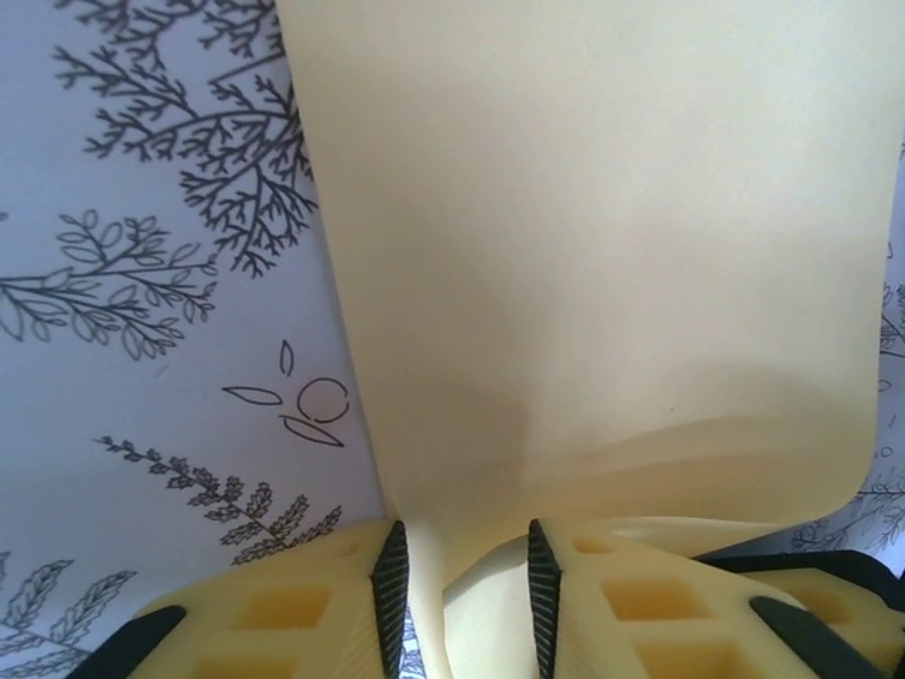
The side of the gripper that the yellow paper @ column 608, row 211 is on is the right.
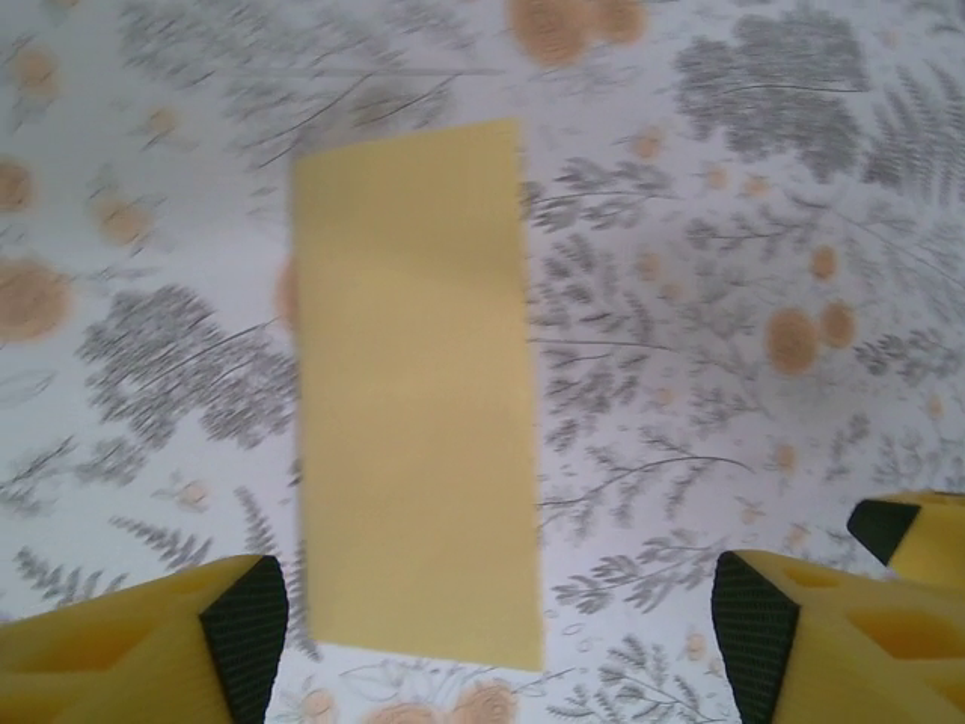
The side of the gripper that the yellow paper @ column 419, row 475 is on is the left.
